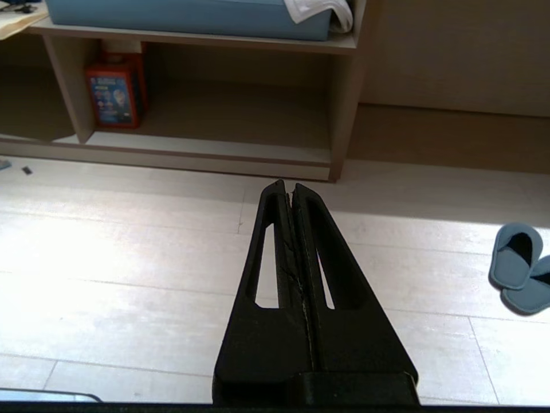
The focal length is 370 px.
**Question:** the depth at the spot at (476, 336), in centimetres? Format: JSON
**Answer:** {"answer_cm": 84.7}

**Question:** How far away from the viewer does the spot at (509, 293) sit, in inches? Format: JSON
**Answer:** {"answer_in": 36.7}

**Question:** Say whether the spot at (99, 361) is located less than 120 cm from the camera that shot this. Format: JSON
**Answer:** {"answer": true}

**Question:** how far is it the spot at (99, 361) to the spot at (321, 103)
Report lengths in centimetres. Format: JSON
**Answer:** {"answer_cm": 109.8}

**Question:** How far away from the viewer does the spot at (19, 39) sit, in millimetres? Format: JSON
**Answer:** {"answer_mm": 1379}

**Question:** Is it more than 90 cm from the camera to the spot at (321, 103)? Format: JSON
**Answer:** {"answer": true}

